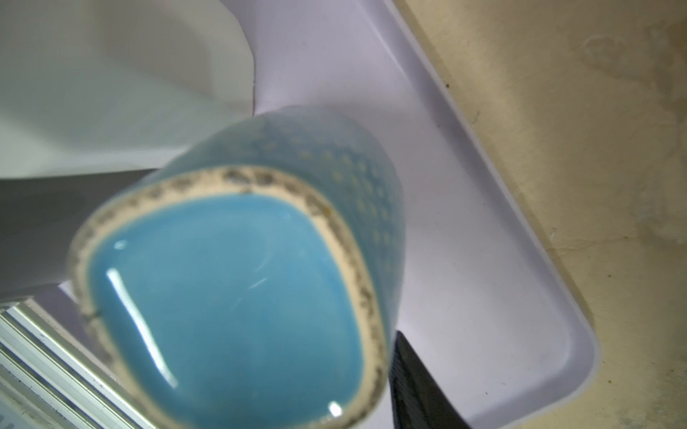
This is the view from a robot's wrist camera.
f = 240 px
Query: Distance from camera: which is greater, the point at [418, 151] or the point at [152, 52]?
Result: point at [418, 151]
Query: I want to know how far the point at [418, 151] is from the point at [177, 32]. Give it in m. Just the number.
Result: 0.111
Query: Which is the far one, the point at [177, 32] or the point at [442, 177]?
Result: point at [442, 177]
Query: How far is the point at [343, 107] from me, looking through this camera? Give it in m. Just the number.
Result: 0.127
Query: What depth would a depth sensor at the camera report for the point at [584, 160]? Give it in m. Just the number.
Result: 0.129
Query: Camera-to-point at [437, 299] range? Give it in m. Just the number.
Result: 0.152
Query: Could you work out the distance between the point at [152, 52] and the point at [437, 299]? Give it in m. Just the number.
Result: 0.170
